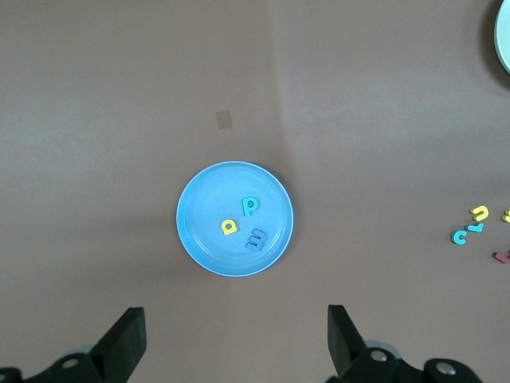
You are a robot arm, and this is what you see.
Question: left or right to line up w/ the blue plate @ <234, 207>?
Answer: left

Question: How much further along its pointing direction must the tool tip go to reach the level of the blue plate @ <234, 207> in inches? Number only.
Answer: 14.8

